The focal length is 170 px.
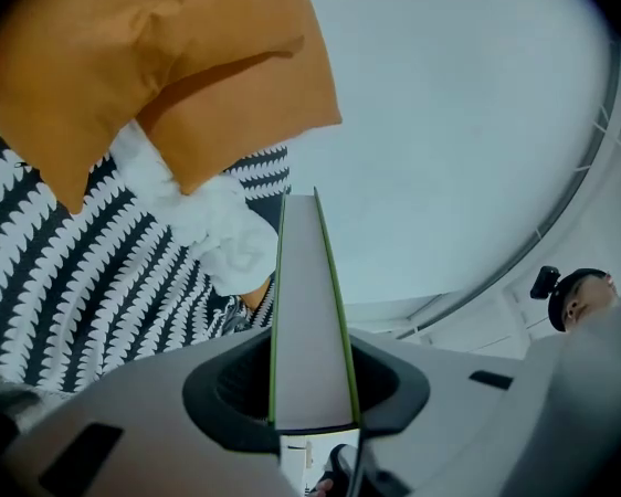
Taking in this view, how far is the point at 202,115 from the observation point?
0.602 feet

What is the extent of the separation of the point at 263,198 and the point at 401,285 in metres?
1.124

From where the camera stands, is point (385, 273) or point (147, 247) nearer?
point (147, 247)

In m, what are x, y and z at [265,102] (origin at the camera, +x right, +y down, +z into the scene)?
(-0.072, -0.246, 0.220)

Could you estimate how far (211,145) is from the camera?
22.8 centimetres

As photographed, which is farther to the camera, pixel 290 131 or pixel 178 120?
pixel 290 131

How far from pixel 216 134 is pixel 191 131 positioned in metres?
0.040

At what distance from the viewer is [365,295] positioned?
125.7cm

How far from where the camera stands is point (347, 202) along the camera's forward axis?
2.164ft

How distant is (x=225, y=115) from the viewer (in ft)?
0.668

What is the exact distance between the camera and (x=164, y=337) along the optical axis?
0.275 meters

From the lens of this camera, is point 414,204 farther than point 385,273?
No

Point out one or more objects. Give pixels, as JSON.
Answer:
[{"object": "book", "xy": [311, 309]}]

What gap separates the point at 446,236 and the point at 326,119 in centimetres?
86.6

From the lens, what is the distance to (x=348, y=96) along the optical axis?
380mm

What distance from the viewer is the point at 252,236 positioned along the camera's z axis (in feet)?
1.792

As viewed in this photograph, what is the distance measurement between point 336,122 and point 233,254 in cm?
47.6

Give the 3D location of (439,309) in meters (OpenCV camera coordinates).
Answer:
(1.809, 0.858, 1.959)
